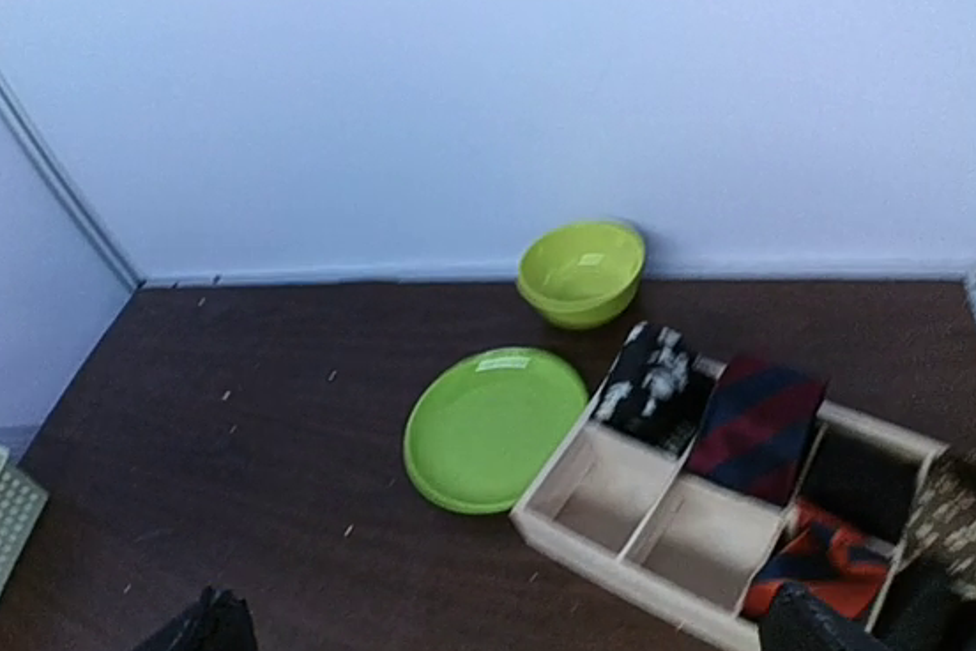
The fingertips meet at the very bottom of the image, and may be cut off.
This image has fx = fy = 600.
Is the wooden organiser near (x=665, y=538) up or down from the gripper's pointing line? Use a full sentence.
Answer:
In the tool frame, pointing straight at the wooden organiser near (x=665, y=538) requires the gripper to move down.
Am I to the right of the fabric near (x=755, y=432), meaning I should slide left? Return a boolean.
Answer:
False
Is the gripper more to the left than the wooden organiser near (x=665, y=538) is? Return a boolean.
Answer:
True
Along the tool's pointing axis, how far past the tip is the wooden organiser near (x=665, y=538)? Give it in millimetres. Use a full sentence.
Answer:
Measured along the approach axis, the fingertips are short of the wooden organiser near (x=665, y=538) by 229 mm.
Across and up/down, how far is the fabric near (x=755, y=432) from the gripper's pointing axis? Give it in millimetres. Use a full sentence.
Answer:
To line the gripper up with the fabric near (x=755, y=432) in its own frame, it should move 150 mm right and 109 mm down.
